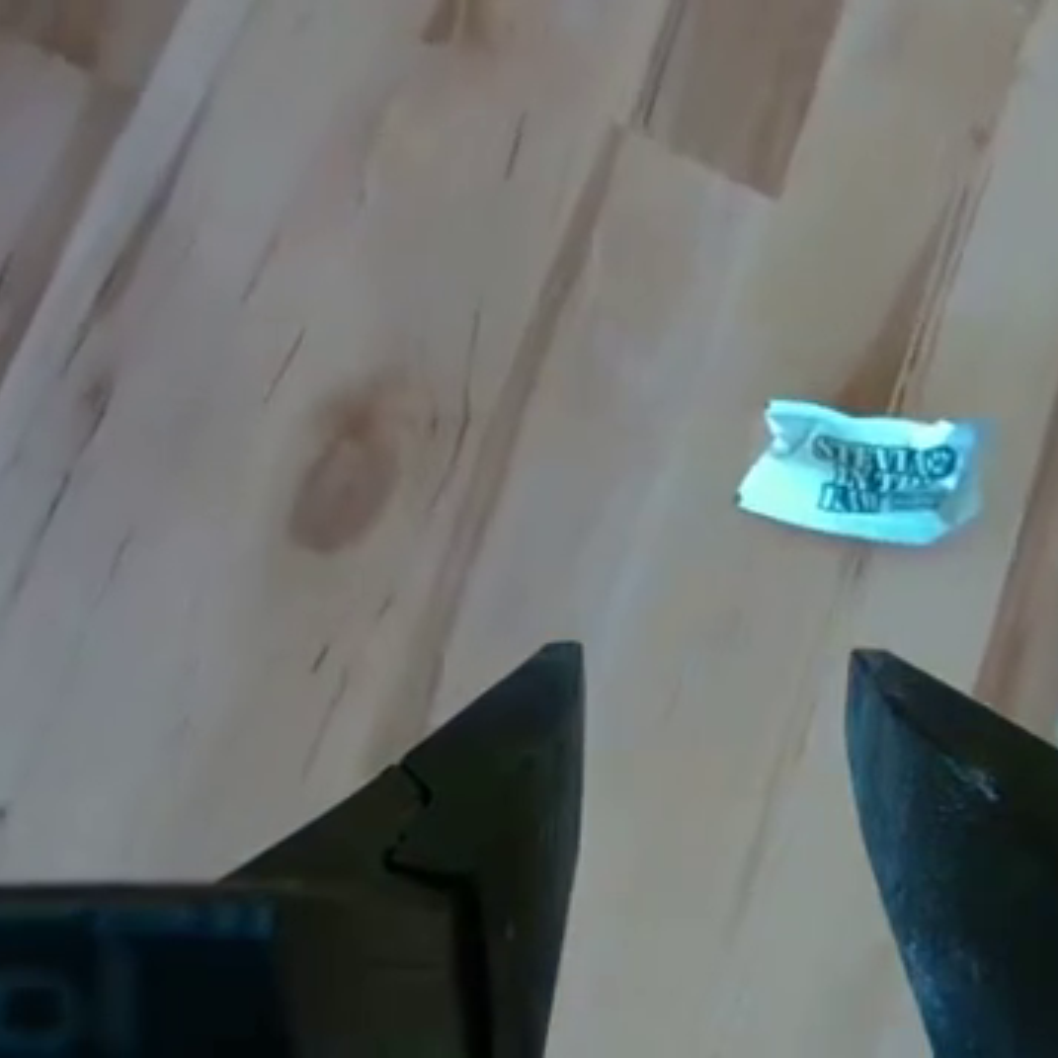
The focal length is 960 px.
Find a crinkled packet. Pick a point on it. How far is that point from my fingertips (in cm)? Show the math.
Where the fingertips would meet: at (730, 702), depth ≈ 11.0 cm
Crinkled packet: at (860, 478), depth ≈ 22.0 cm
Ahead = object depth - fingertip depth = 22.0 - 11.0 = 11.0 cm
Right of the fingertips ≈ 4.0 cm
Down from the fingertips ≈ -3.2 cm
Total distance = sqrt(ahead^2 + right^2 + down^2) = sqrt(11.0^2 + 4.0^2 + (-3.2)^2) = 12.1 cm
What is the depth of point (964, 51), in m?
0.252
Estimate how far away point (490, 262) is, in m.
0.210
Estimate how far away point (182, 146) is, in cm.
19.4
